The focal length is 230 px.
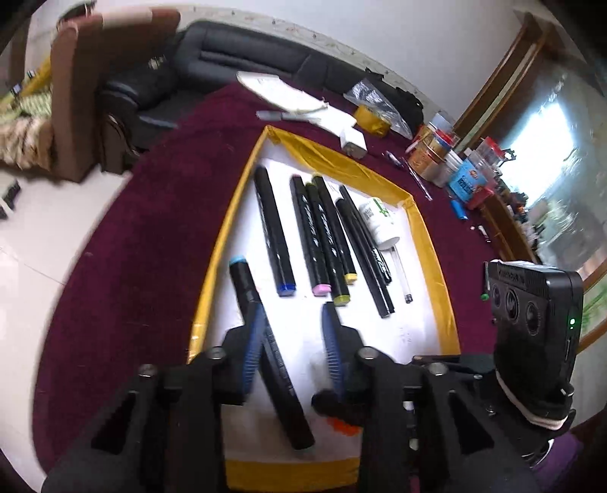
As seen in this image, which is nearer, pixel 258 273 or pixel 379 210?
pixel 258 273

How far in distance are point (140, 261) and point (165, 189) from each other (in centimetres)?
7.5

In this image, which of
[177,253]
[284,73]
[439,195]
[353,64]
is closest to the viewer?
[177,253]

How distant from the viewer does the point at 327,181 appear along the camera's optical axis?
0.956 feet

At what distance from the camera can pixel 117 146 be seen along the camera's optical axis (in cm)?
86.6

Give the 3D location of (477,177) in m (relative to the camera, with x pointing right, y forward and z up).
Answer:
(0.503, 0.463, 0.195)

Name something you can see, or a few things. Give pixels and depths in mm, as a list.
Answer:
- light-blue cap [238,259]: 168 mm

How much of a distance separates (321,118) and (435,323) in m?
0.431

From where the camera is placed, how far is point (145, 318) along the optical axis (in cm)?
12.2

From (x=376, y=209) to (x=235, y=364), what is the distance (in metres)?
0.227

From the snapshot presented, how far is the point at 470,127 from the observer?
3.950 feet

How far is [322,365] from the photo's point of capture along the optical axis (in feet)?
0.504

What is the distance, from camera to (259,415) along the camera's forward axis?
11.7cm

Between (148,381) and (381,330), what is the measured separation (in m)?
0.188

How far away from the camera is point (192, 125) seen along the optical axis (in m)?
0.252

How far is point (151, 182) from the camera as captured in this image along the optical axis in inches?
7.06

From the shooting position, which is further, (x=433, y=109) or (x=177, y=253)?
(x=433, y=109)

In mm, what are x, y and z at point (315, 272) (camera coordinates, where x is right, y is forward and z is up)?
(19, 189, -19)
